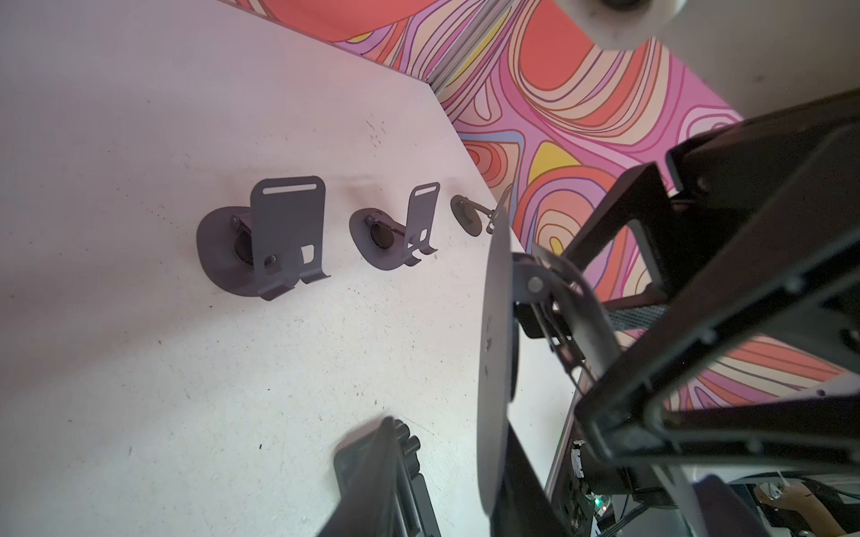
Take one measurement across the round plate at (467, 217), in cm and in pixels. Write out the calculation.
True size ≈ 8.4 cm
Edges: (453, 196), (480, 234)
Apparent size = √((480 - 453)² + (234 - 196)²) = 47 px
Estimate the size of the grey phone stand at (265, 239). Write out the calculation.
True size ≈ 9.8 cm
Edges: (197, 243), (322, 236)
Apparent size = √((322 - 197)² + (243 - 236)²) = 125 px
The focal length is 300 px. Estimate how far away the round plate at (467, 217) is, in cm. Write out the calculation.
Distance from the camera = focal length · true size / apparent size = 300 · 8.4 / 47 = 53.6 cm
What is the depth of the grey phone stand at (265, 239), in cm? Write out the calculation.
Distance from the camera = focal length · true size / apparent size = 300 · 9.8 / 125 = 23.5 cm
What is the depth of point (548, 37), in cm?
63.0
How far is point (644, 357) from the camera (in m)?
0.069
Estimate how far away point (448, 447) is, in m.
0.317
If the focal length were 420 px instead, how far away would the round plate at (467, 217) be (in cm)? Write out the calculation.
Distance from the camera = focal length · true size / apparent size = 420 · 8.4 / 47 = 75.1 cm
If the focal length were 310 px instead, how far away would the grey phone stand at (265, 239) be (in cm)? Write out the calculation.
Distance from the camera = focal length · true size / apparent size = 310 · 9.8 / 125 = 24.3 cm
